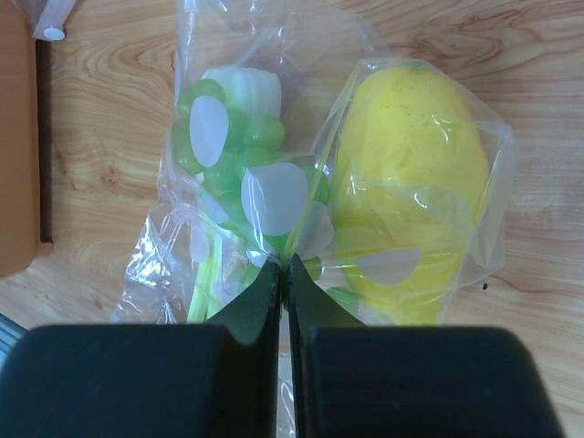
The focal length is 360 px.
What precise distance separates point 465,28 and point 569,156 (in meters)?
0.074

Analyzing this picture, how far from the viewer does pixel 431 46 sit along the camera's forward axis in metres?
0.170

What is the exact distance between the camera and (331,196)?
163 millimetres

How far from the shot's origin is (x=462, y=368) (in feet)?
0.102

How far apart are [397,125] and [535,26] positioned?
0.071 metres

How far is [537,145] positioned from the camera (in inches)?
6.22

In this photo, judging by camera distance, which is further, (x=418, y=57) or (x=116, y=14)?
(x=116, y=14)

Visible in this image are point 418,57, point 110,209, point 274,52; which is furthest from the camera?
point 110,209

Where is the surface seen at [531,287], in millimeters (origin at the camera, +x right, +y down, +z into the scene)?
(121, 35, 174)

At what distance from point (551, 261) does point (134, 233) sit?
32.2cm

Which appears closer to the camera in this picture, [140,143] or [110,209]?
[140,143]

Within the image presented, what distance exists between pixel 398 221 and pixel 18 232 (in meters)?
0.415

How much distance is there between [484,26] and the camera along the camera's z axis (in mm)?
157

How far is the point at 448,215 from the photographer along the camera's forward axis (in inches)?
6.09

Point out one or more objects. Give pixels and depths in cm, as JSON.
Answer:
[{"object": "yellow lemon", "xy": [410, 173], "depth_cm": 15.0}, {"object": "green grapes", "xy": [232, 155], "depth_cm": 17.9}]

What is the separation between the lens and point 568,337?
0.560ft

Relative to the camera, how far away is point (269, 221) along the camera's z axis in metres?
0.146

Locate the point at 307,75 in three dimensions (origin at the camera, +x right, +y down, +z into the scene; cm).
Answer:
(1.1, -8.0, 19.8)
